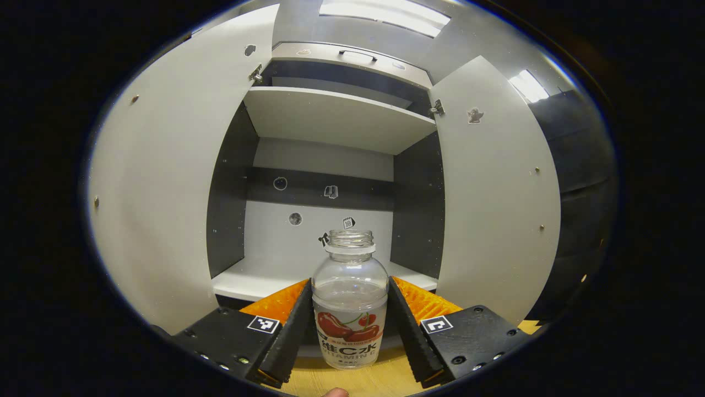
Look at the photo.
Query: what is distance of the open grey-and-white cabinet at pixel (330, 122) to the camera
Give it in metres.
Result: 0.406 metres
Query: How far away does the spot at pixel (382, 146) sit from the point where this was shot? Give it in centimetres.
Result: 53.7 centimetres
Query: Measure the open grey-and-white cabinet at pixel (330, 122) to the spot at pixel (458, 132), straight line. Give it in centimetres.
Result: 30.6 centimetres
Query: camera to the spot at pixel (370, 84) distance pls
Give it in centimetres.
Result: 40.7 centimetres
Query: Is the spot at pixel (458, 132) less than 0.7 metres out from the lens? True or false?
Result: True
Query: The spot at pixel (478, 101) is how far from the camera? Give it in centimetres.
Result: 23.7 centimetres
